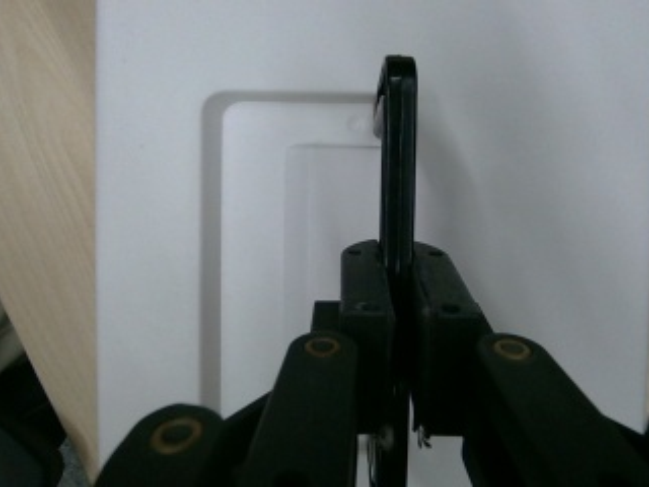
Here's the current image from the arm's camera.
Prompt: Nearer to camera: the lid at (526, 153), or the thin black handle at (398, 153)?
Response: The thin black handle.

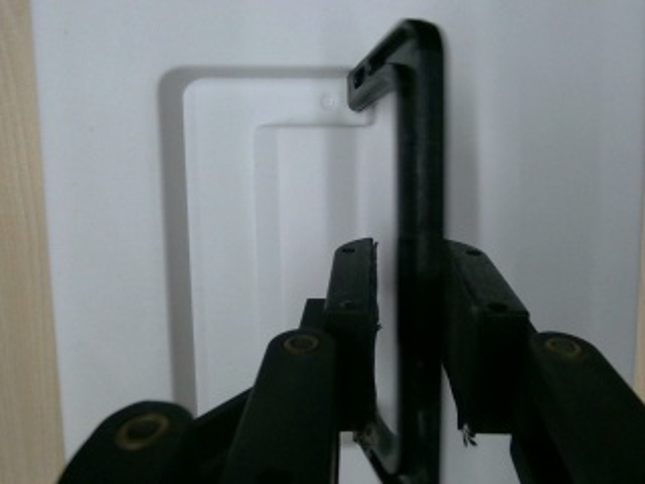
Prompt: Nearer to camera: point (27, 113), or point (321, 359)?
Response: Point (321, 359).

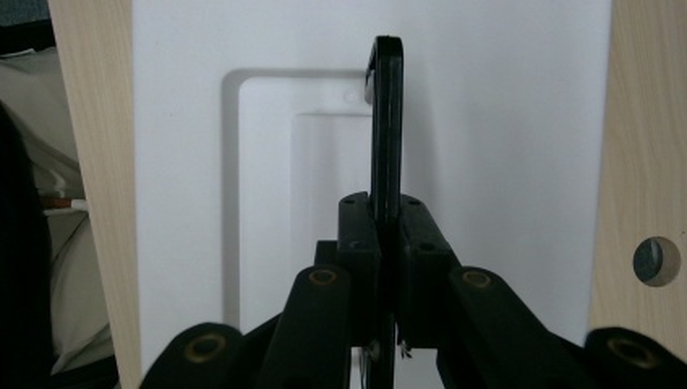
Prompt: Nearer to camera: point (115, 229), or point (525, 326)?
Response: Point (525, 326).

